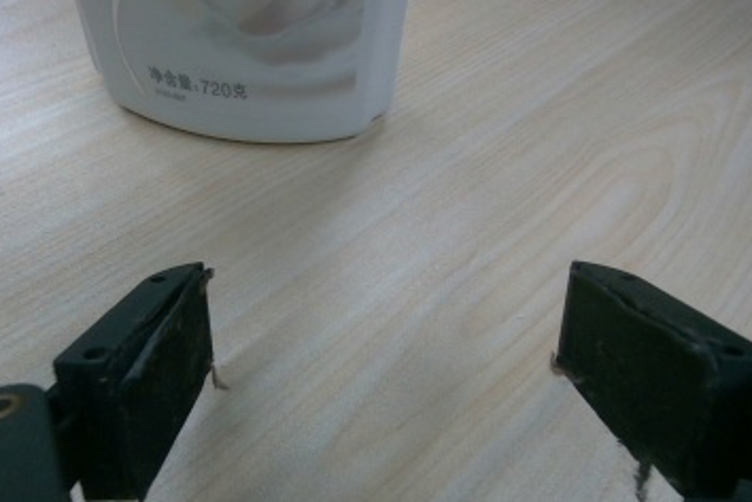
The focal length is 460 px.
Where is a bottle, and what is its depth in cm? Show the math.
Position in the image: (249, 69)
Edge pixels: (98, 70), (396, 70)
Apparent span = 396 - 98 = 298 px
Real span ~ 9.5 cm
Distance = focal length * real span / apparent span = 460 * 9.5 / 298 = 14.7 cm
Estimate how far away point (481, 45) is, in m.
0.205
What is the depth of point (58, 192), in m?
0.137
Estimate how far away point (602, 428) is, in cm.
12.4
